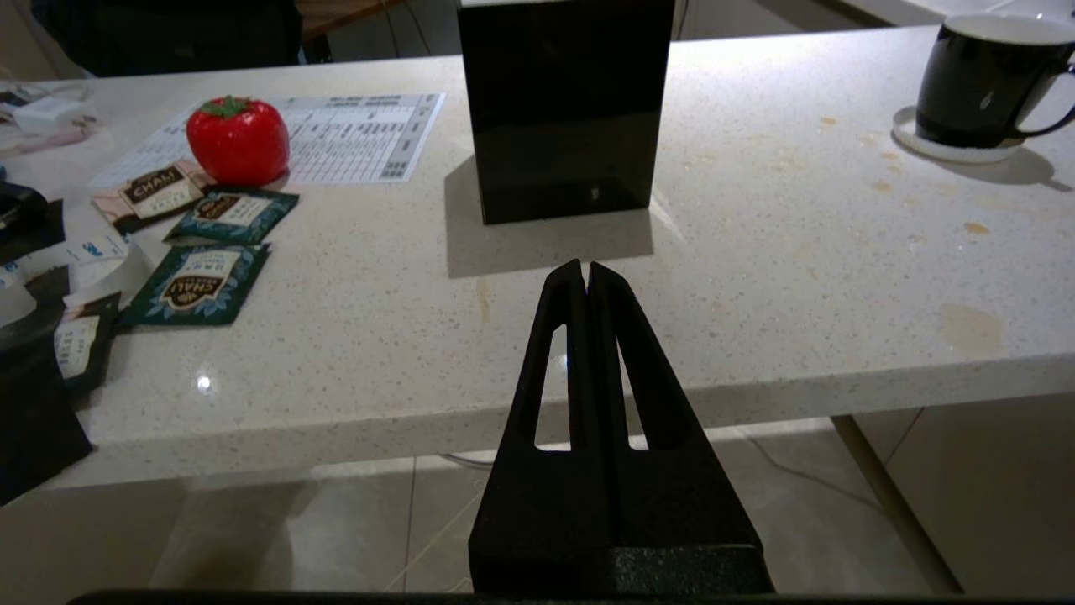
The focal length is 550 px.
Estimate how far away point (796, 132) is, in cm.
51.3
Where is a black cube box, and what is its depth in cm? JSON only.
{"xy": [565, 57], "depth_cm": 32.1}
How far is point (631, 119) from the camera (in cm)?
35.9
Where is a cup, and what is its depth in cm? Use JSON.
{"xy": [1002, 53], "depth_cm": 41.4}
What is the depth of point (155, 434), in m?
0.262
